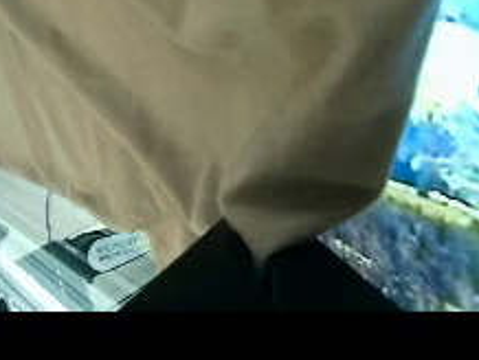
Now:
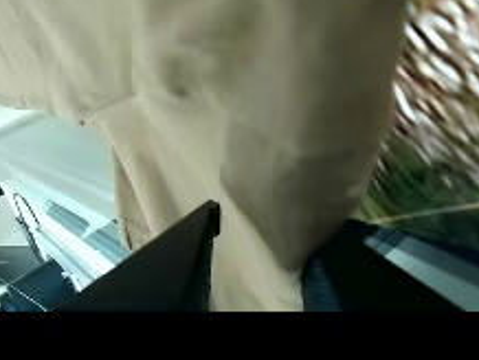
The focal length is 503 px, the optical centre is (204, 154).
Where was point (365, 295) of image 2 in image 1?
on the gripper
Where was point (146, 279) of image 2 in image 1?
on the gripper
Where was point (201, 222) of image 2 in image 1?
on the gripper
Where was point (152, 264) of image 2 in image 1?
on the gripper
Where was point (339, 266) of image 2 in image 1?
on the gripper
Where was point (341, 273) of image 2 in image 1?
on the gripper
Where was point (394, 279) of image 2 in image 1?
on the gripper
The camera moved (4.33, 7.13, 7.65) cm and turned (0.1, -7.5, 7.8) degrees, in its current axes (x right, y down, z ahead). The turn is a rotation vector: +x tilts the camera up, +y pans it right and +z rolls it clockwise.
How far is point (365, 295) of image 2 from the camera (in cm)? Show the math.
In image 1: it moves with the camera, so can't triangulate
Estimated depth: about 10.7 cm
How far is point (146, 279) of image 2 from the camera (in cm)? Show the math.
In image 1: it moves with the camera, so can't triangulate
Estimated depth: about 10.5 cm
